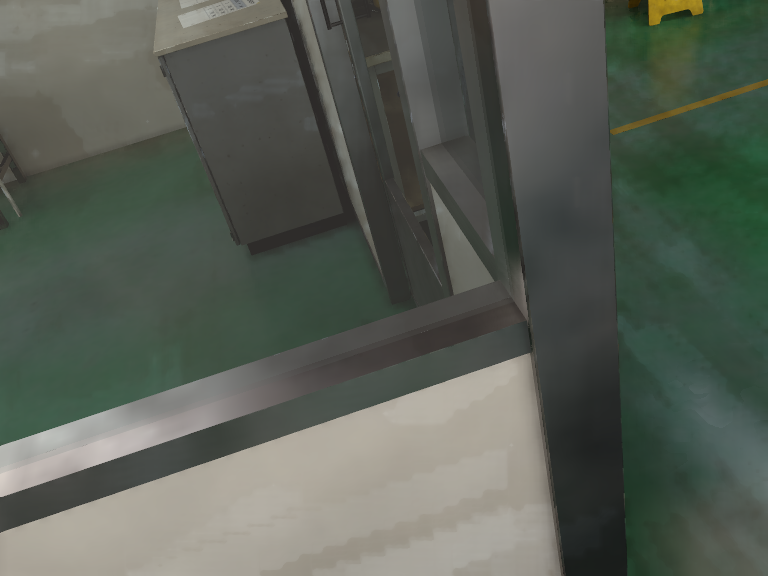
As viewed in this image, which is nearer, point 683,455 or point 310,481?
point 310,481

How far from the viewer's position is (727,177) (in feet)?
8.875

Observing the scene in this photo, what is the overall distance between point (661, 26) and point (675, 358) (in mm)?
2588

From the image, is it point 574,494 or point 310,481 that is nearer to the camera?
point 310,481

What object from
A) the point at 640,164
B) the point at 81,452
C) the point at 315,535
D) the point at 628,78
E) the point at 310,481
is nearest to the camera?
the point at 81,452

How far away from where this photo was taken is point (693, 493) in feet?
5.650

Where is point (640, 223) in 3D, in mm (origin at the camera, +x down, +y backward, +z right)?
(-232, -2602, 921)

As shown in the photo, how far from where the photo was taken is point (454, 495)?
2.543 ft

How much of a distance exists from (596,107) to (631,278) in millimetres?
1952

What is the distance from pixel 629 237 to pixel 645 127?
0.821m

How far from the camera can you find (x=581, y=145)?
1.828 feet

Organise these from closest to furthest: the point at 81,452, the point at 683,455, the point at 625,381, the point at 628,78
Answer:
the point at 81,452
the point at 683,455
the point at 625,381
the point at 628,78

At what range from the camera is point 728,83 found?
3.278 meters

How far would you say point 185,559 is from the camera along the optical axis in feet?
2.402

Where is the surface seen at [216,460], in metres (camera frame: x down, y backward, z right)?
(0.159, -0.667, -0.154)

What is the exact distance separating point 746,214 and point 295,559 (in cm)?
226.4

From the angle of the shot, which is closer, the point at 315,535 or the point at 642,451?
the point at 315,535

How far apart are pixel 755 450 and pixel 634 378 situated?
36.5 cm

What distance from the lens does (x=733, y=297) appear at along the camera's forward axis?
220.5 centimetres

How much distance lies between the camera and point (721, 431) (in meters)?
1.840

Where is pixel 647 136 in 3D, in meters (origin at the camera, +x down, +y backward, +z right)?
(-0.642, -3.069, 1.116)

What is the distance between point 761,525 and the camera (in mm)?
1623

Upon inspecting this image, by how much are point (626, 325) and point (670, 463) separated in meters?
0.524
